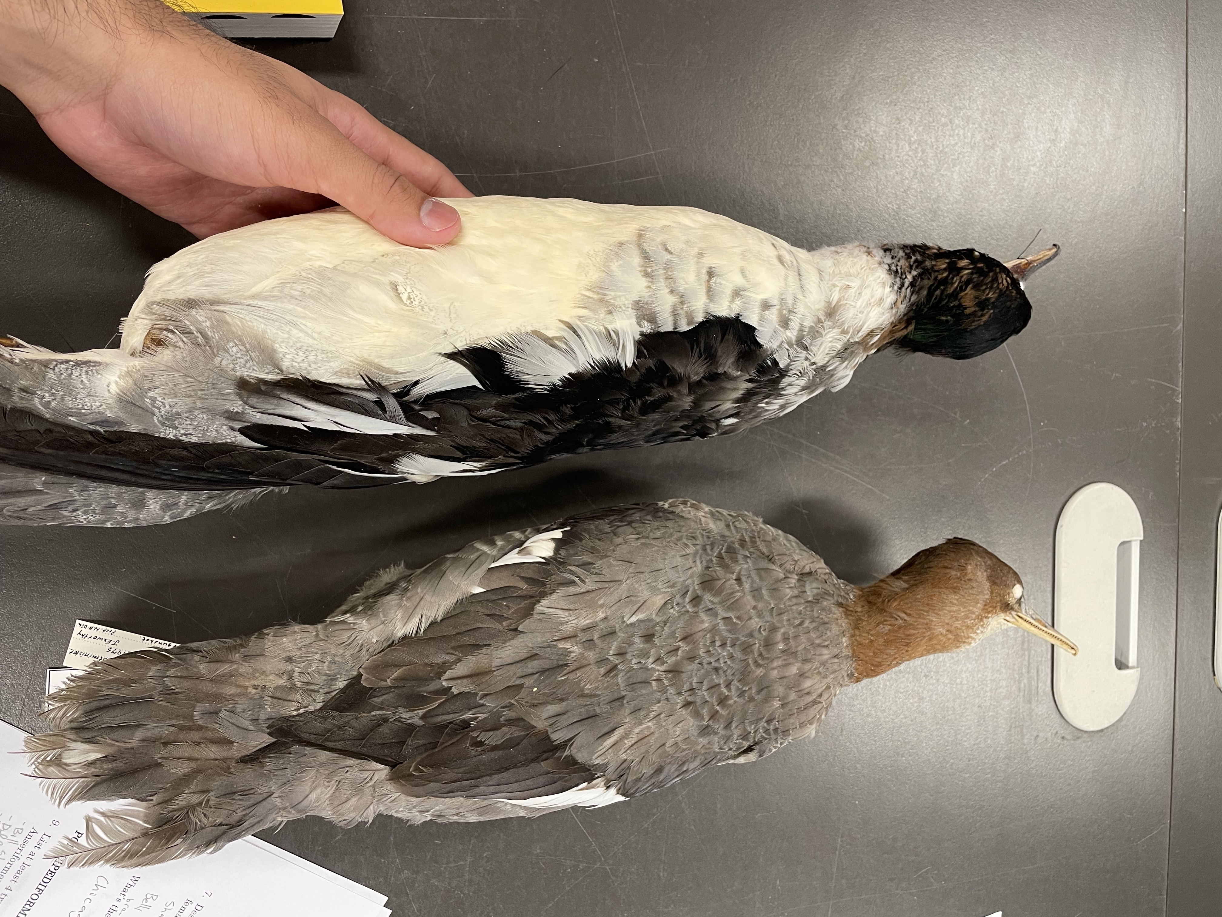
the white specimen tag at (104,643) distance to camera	44.3 centimeters
